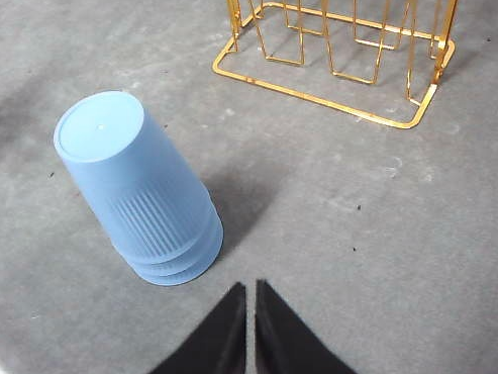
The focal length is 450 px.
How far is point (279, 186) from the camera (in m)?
0.406
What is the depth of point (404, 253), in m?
0.352
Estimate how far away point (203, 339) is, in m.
0.090
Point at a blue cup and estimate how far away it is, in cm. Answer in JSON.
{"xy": [142, 191], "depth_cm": 28.3}
